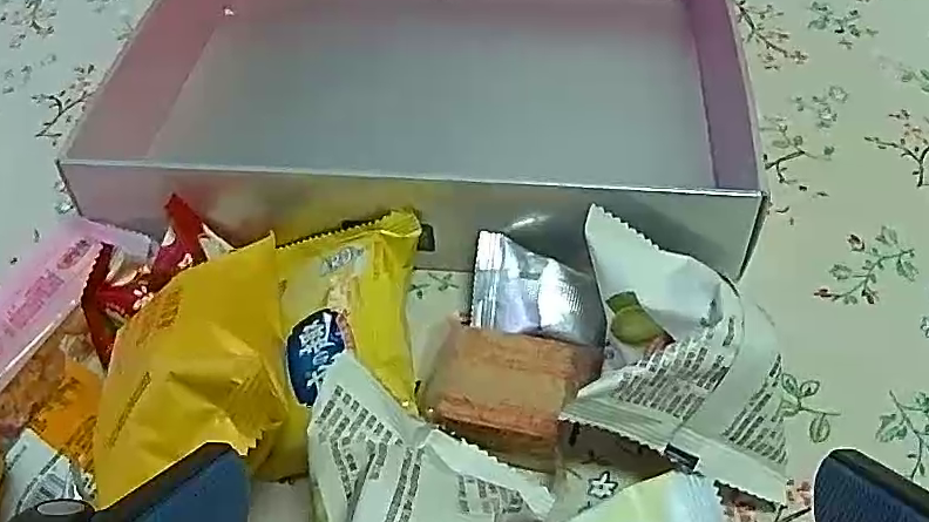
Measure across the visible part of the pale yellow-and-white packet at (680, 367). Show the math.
Actual size ≈ 5.1 cm
Edges: (647, 446), (719, 276)
Size in the image = √((719 - 647)² + (446 - 276)²) = 185 px
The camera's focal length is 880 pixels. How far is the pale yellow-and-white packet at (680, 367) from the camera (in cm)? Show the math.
Depth = focal length · actual size / size in the image = 880 · 5.1 / 185 = 24.3 cm
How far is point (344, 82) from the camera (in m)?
0.383
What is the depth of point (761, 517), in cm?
25.0
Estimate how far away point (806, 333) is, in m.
0.298
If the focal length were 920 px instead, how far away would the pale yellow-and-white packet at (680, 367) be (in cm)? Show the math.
Depth = focal length · actual size / size in the image = 920 · 5.1 / 185 = 25.4 cm
